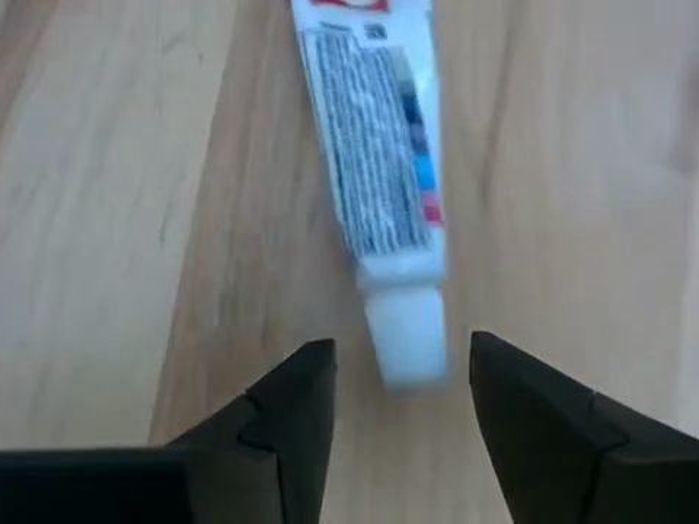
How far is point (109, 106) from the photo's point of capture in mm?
109

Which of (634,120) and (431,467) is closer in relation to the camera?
(431,467)

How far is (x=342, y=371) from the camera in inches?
4.60

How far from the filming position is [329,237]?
0.388 feet

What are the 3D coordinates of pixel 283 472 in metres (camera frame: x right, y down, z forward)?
(-0.009, 0.027, 0.061)

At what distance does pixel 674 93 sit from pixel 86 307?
7.01 inches

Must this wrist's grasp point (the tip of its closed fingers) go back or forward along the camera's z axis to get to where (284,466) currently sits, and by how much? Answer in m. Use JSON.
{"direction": "back", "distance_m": 0.047}

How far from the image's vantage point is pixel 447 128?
12.8 cm

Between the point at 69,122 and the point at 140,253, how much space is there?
3.3 centimetres

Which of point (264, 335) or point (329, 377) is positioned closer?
point (329, 377)

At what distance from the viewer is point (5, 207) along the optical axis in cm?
10.3

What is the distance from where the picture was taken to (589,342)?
0.133 metres

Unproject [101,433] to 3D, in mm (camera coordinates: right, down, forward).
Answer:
(-55, 38, 104)

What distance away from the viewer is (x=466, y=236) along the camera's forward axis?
0.127 m

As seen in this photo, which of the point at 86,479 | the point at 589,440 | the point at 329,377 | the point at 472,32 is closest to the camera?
the point at 86,479

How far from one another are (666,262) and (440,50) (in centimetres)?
9.3

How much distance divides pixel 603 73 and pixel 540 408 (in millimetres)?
115

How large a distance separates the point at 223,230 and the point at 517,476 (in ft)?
0.265

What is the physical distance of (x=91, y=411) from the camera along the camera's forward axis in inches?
4.08

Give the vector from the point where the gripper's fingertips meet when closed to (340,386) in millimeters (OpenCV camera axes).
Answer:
(-14, 11, 7)

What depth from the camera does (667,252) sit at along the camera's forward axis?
0.465ft

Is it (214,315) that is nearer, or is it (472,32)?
(214,315)

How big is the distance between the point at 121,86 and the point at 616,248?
140 mm

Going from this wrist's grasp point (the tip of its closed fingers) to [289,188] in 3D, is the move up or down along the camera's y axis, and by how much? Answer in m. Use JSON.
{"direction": "up", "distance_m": 0.038}

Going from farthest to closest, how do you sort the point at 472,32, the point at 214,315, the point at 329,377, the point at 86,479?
1. the point at 472,32
2. the point at 214,315
3. the point at 329,377
4. the point at 86,479

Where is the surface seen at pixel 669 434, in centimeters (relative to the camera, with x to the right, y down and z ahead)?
(4.2, 2.3, 6.1)

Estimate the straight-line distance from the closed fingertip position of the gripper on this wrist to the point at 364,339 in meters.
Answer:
0.012
